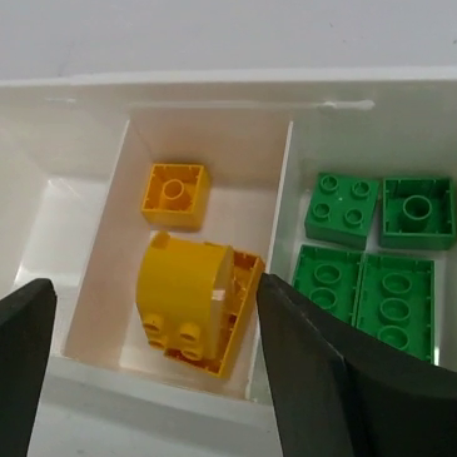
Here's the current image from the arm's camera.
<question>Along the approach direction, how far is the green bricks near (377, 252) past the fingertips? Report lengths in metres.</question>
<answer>0.071 m.</answer>
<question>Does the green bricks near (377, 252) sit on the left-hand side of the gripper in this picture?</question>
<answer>Nope.</answer>
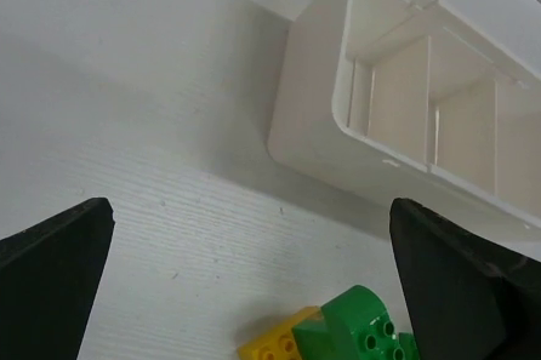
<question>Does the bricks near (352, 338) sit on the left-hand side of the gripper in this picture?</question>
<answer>Nope.</answer>
